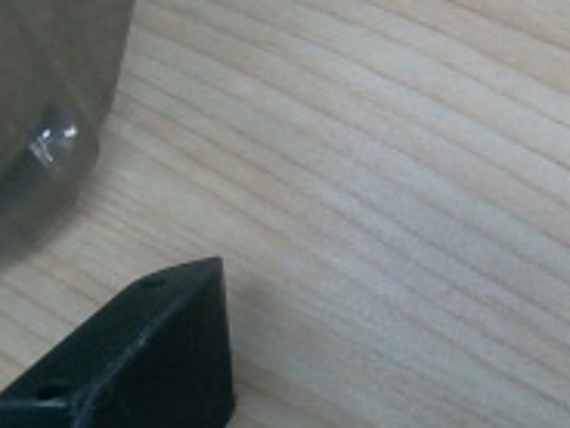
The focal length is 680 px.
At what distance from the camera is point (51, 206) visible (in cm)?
13.0

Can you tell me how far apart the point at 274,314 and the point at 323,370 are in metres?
0.013

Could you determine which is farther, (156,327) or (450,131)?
(450,131)

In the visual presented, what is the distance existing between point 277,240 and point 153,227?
0.022m

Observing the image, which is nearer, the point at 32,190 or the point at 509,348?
the point at 509,348

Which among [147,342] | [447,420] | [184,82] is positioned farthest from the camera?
[184,82]

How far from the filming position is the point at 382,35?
0.138 metres

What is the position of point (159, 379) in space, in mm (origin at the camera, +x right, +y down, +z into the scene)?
(-13, 18, 75)

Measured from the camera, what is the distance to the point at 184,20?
15.0cm

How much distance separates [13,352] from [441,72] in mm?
89

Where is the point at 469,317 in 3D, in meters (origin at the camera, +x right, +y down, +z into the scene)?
(0.029, 0.016, 0.103)

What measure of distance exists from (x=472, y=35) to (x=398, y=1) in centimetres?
1.8

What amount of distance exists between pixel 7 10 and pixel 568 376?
0.445 feet

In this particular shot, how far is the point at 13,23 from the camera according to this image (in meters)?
0.157

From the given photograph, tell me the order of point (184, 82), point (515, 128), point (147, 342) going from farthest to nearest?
1. point (184, 82)
2. point (515, 128)
3. point (147, 342)

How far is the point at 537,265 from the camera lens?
10.5 cm

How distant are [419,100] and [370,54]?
16 mm

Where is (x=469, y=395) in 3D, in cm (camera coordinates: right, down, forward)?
(2.7, 2.7, 9.6)

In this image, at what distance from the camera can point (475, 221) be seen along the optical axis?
11.2 cm

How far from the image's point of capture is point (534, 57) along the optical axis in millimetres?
129

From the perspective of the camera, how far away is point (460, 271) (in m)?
0.107

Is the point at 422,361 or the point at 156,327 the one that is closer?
the point at 156,327

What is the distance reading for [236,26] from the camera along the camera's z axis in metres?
0.147
